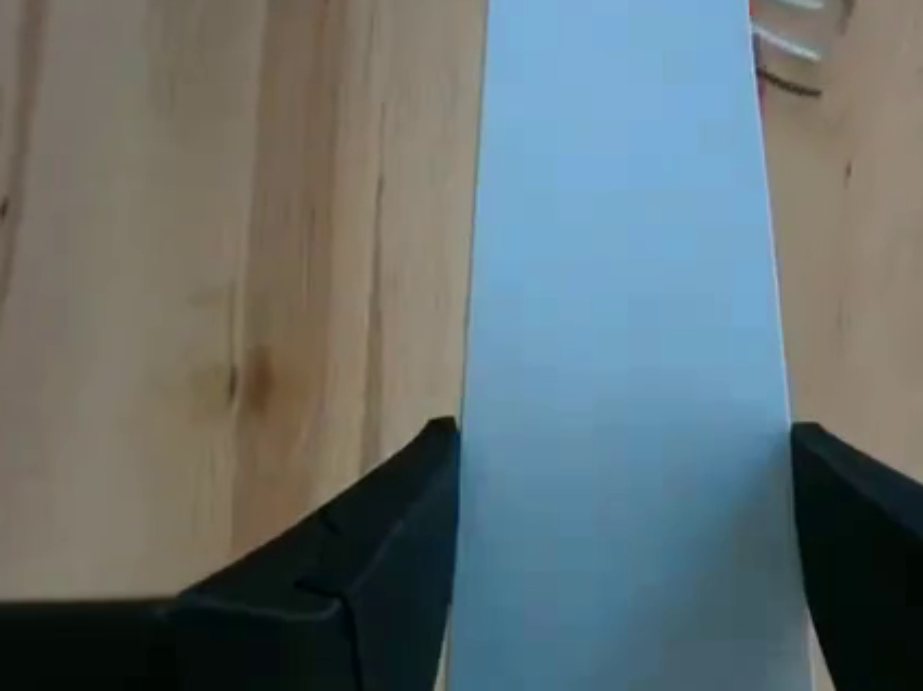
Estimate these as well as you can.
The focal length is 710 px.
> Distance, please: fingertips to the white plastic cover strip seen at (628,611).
roughly 2.4 centimeters
